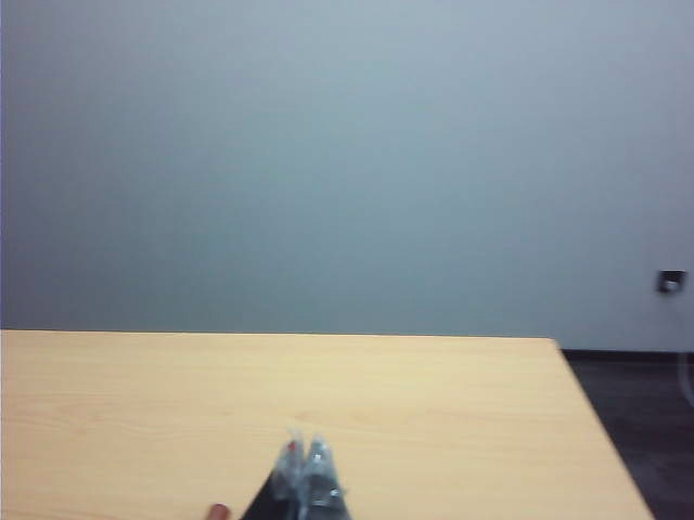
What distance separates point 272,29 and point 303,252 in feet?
2.420

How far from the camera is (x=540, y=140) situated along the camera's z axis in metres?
1.647

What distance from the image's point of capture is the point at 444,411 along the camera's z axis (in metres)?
0.593

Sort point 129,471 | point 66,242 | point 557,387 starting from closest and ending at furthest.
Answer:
point 129,471
point 557,387
point 66,242

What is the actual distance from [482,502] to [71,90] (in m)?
1.754

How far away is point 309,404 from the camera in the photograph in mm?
611

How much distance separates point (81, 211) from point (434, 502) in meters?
1.736

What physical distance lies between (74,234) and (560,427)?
180.9cm

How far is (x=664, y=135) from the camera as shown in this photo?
163.1 cm

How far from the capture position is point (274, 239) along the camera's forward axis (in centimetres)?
177.6

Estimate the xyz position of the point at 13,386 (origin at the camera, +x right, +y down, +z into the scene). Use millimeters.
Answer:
(-458, 172, 666)

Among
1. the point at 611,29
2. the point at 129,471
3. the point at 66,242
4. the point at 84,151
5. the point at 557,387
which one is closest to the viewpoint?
the point at 129,471

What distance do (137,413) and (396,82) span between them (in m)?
1.291

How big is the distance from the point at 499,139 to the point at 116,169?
1.312 m

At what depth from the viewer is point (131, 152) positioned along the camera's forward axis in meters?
1.691

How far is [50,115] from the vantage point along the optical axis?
5.480ft

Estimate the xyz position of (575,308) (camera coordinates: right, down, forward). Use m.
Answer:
(0.841, 0.189, 1.877)

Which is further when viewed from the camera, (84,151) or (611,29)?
(84,151)

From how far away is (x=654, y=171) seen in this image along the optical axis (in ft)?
5.498

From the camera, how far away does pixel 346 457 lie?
528 millimetres

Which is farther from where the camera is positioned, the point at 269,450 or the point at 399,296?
the point at 399,296

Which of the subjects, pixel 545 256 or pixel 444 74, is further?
pixel 545 256

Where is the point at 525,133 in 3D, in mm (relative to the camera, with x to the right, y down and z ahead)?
(570, -413, 1639)
